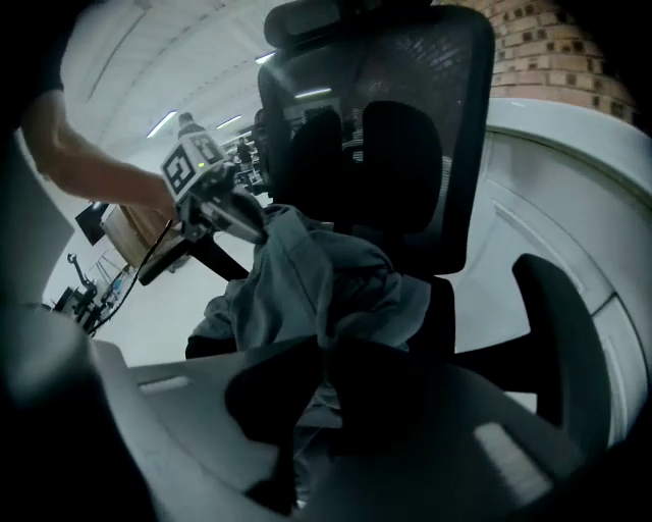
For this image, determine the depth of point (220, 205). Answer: 18.9 cm.
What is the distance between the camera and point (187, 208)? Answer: 18.0 cm.
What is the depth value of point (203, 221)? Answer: 20.7 cm.
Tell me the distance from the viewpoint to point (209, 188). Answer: 17.4 cm.
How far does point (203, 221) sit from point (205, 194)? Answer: 5.6 cm.
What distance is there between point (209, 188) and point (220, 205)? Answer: 3.0 cm.
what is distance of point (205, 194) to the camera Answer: 17.2 cm.
